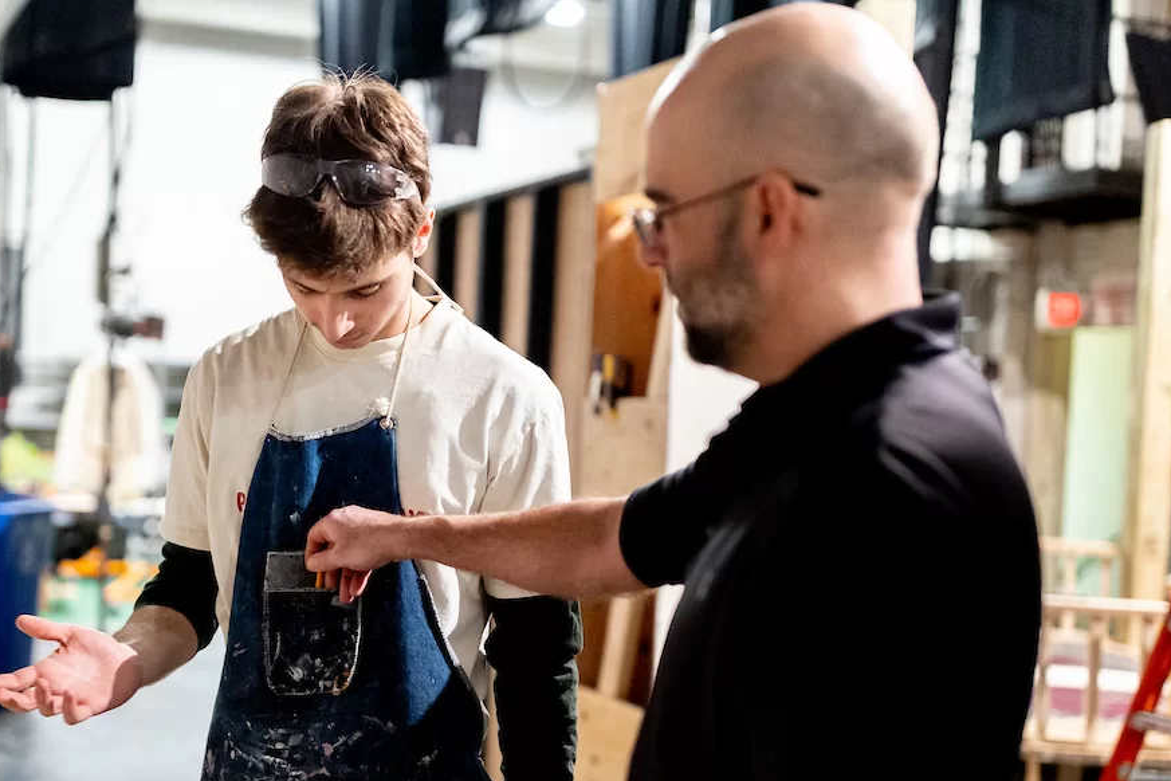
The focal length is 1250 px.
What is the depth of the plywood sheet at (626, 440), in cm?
335.9
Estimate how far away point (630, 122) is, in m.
3.299
